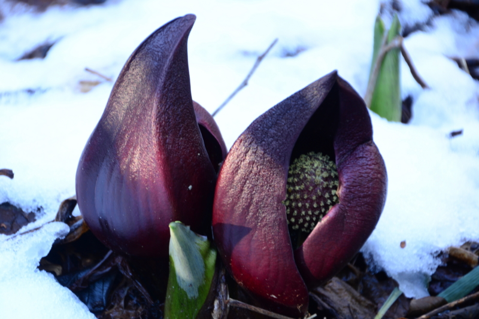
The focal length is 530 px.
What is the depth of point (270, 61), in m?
0.44
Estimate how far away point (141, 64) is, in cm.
22.2
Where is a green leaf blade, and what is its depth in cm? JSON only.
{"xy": [387, 76], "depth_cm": 35.0}
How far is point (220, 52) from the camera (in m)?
0.45
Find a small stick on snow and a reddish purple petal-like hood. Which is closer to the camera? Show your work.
Small stick on snow: at (245, 79), depth ≈ 34.5 cm
Reddish purple petal-like hood: at (266, 194), depth ≈ 21.3 cm
Comparison: 21.3 < 34.5
Answer: reddish purple petal-like hood
